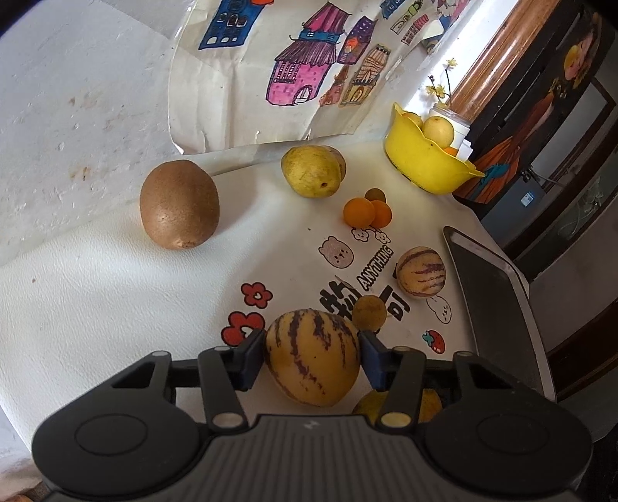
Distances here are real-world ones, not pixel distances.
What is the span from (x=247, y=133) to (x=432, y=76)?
0.451m

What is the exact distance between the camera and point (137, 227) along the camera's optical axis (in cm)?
17.2

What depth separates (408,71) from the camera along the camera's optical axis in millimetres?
405

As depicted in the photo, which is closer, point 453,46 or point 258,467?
point 258,467

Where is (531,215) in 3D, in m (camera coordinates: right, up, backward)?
(1.891, 0.452, -1.899)

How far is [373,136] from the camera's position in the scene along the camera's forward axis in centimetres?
52.8

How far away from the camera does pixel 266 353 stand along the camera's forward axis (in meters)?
0.133

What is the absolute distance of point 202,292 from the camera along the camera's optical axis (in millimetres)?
171

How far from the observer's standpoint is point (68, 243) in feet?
0.441

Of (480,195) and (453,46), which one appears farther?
(480,195)

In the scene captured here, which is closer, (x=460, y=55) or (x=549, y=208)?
(x=460, y=55)

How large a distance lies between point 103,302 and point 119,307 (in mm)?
11

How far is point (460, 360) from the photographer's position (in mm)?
86

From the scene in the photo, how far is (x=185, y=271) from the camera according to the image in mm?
174

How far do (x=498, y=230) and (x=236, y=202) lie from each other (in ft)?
6.740

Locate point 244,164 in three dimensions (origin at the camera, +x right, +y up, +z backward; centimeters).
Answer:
(-6.9, 10.7, -27.6)

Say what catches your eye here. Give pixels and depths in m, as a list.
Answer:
- kiwi (180, 205): 0.155 m
- yellow bowl (425, 166): 0.451 m
- small brown fruit (369, 313): 0.205 m
- dark tray (491, 301): 0.359 m
- white mat (116, 309): 0.134 m
- yellow purple-striped melon (313, 355): 0.123 m

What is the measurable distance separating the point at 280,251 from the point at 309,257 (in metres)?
0.026
